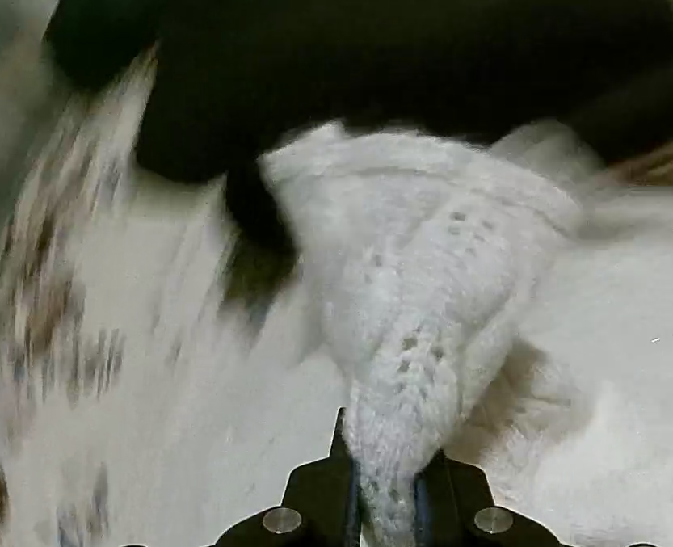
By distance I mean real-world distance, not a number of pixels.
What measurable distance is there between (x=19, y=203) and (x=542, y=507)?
1.242 meters

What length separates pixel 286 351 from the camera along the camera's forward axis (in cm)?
28.6

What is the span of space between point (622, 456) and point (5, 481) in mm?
633

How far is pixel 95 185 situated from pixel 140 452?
1.551ft

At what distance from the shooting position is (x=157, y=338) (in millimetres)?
377

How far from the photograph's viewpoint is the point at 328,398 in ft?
0.830

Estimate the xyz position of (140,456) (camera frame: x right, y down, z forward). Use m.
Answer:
(-0.145, 0.131, 0.326)

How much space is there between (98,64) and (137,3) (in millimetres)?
199

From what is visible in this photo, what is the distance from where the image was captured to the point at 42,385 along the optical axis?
49.2cm

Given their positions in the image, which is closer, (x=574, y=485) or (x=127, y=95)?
(x=574, y=485)

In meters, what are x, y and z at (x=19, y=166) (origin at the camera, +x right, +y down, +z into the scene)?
(-0.982, -0.334, 1.290)

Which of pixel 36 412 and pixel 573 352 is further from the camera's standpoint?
pixel 36 412

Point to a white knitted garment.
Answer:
(430, 263)

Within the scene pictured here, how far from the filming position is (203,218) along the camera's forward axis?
41.8cm

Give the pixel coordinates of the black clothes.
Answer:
(389, 21)

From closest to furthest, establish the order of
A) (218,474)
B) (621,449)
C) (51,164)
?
1. (621,449)
2. (218,474)
3. (51,164)

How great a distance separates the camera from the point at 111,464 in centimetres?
34.6

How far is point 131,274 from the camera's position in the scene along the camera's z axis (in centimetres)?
45.8

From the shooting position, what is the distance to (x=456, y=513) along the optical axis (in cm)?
7.8
